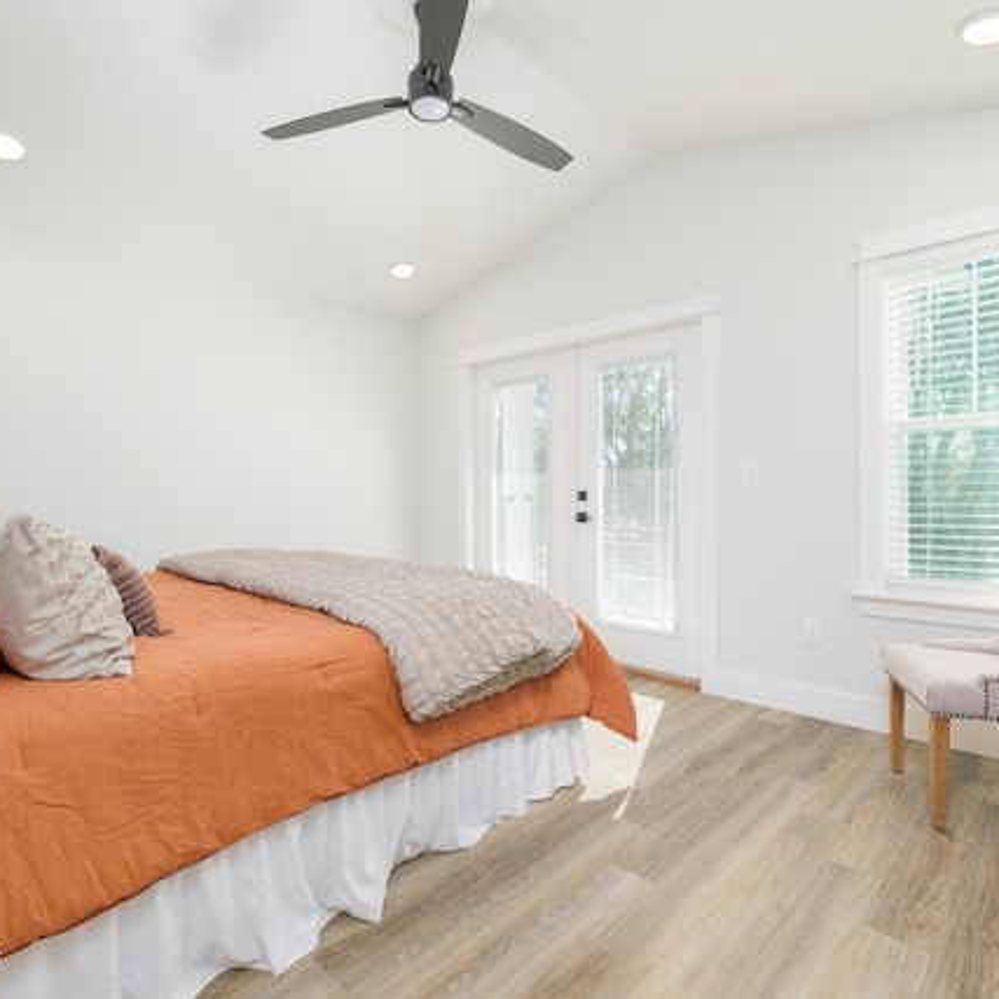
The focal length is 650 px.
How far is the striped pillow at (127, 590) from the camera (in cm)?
174.8
